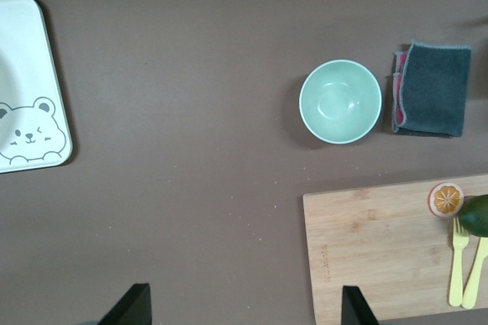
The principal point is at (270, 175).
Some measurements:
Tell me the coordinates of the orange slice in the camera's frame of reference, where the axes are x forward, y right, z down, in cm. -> 52.3, 28.3, 3.7
